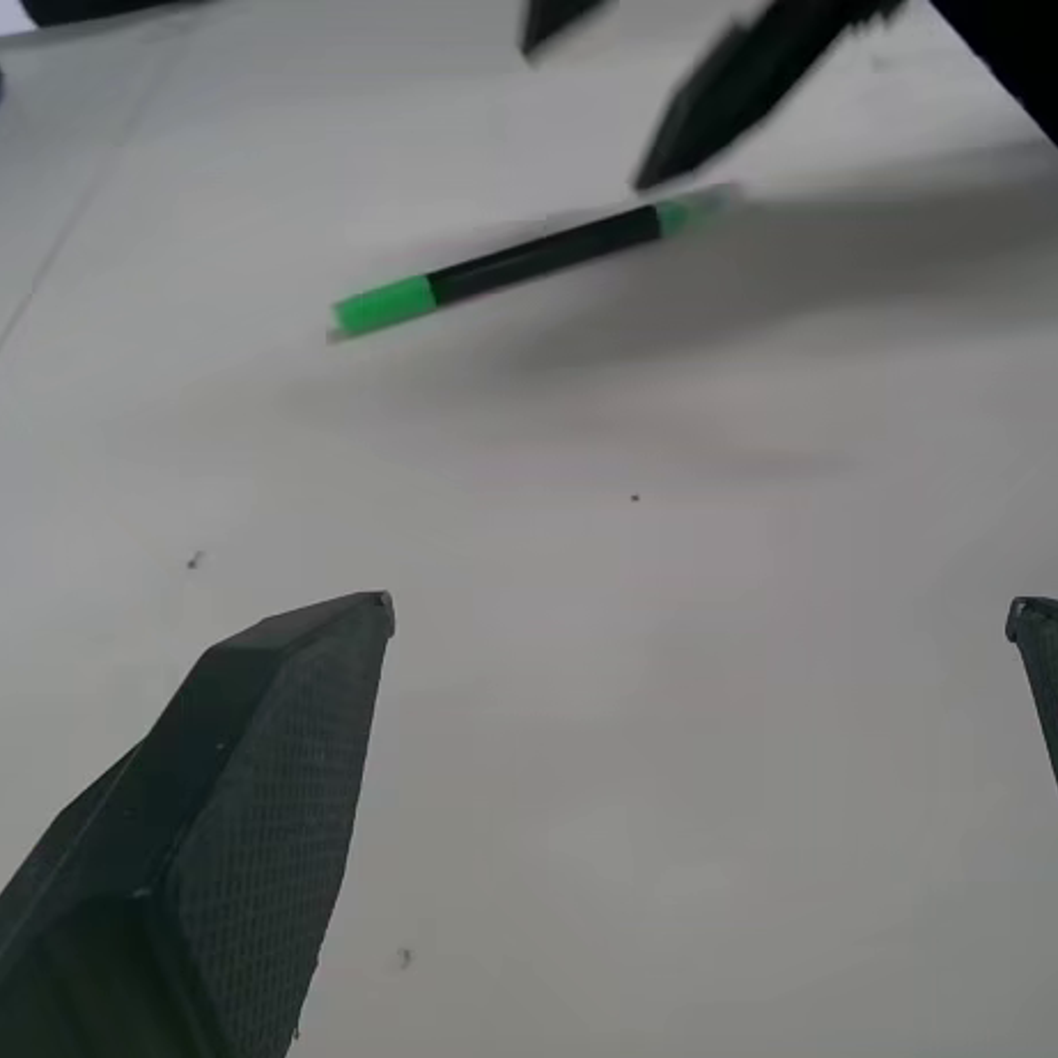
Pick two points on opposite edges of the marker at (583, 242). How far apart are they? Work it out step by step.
True span ~ 14.5 cm
Opposite edges: (335, 322), (726, 197)
Span in pixels = sqrt((726 - 335)**2 + (322 - 197)**2) = 410 px
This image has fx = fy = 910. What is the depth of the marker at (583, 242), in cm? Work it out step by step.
Depth = focal length * true span / span in pixels = 910 * 14.5 / 410 = 32.2 cm
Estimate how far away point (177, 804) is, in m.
0.061
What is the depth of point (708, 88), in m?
0.245
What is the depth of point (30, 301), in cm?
35.1
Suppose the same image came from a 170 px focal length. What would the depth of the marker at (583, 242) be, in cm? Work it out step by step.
Depth = focal length * true span / span in pixels = 170 * 14.5 / 410 = 6.0 cm
